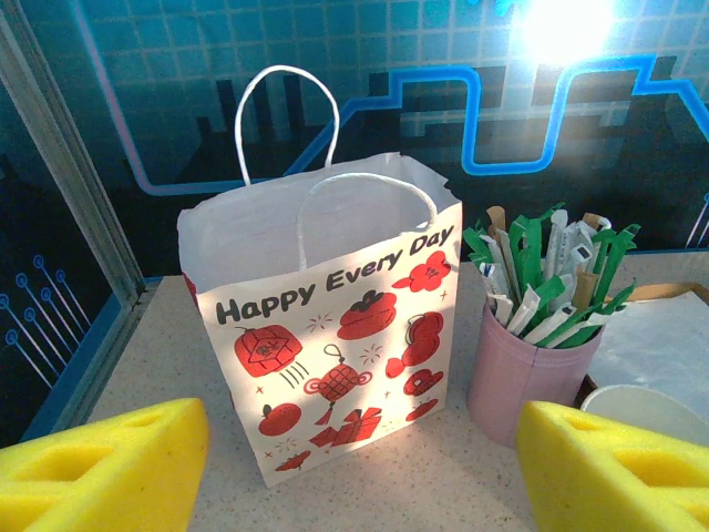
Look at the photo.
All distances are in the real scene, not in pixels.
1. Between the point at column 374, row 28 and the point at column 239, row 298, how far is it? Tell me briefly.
Roughly 40.2 centimeters in a straight line.
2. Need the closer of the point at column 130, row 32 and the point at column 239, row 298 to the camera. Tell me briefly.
Pretty sure it's the point at column 239, row 298.
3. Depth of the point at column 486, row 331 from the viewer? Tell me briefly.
That's 39.9 centimeters.
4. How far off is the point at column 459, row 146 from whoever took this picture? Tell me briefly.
The point at column 459, row 146 sits about 60.6 centimeters away.
